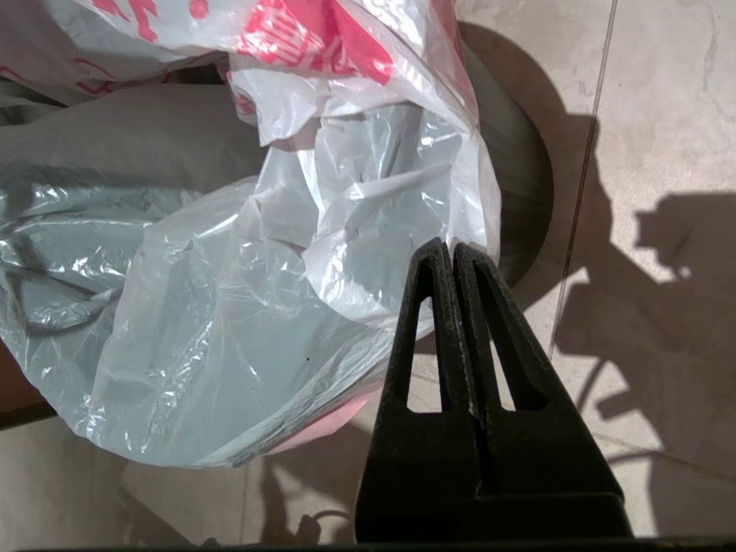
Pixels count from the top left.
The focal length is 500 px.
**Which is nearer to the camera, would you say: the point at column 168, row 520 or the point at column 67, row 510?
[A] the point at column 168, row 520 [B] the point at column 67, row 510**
A

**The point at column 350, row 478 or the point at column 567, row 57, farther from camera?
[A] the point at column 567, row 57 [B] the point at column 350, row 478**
B

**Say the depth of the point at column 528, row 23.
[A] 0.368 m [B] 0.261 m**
A

